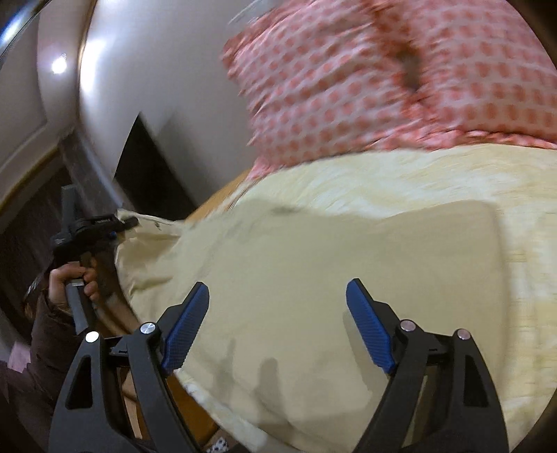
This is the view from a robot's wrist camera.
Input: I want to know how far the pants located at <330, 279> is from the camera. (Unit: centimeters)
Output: 18.1 cm
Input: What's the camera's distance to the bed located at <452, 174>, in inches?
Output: 7.7 in
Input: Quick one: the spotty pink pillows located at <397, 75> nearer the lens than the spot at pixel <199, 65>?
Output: Yes
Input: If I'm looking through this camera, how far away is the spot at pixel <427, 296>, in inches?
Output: 4.7 in
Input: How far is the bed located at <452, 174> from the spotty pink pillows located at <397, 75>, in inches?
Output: 10.5 in
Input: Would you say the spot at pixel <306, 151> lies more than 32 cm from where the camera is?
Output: Yes
